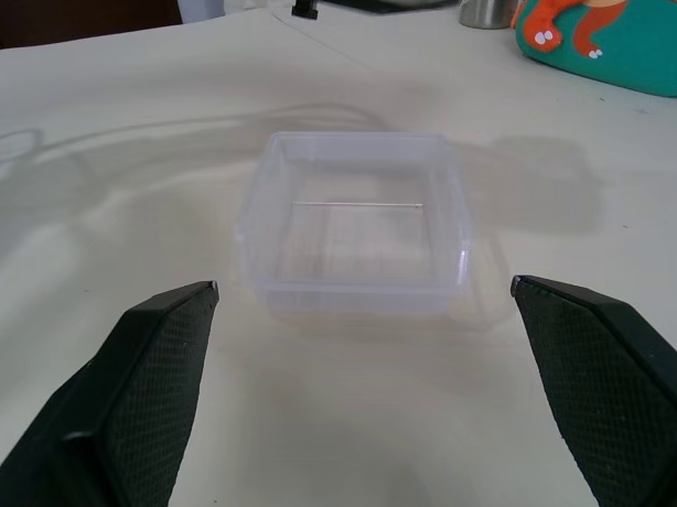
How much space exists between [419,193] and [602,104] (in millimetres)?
251

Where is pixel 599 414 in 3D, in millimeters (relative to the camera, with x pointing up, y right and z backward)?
(-27, 43, -72)

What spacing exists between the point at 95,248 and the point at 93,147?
13.9cm

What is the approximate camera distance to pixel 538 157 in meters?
0.34

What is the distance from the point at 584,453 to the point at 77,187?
0.34 m

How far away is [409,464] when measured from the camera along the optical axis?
154 millimetres

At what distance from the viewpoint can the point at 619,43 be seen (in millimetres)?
430

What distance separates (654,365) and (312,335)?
16.1 centimetres

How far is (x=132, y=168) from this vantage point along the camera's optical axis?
0.33 m

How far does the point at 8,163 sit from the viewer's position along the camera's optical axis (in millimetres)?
338

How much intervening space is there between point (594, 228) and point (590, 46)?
28.1 centimetres

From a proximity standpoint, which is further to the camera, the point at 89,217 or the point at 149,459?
the point at 89,217

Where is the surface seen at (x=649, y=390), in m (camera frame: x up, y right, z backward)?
(-0.019, 0.044, -0.062)

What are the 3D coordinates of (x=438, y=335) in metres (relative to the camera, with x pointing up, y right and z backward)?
(-0.039, 0.047, -0.209)

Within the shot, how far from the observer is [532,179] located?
1.043ft

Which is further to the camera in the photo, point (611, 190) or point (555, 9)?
point (555, 9)

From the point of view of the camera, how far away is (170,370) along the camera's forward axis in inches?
2.90

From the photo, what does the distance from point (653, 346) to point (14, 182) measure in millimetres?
391

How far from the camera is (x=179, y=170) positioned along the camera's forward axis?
33.0 centimetres

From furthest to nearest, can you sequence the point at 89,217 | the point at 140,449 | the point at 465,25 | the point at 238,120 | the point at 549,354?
1. the point at 465,25
2. the point at 238,120
3. the point at 89,217
4. the point at 549,354
5. the point at 140,449

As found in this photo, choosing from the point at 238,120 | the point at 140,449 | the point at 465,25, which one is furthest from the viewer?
the point at 465,25

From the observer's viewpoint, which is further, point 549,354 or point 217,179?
point 217,179

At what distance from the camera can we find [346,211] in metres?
0.28
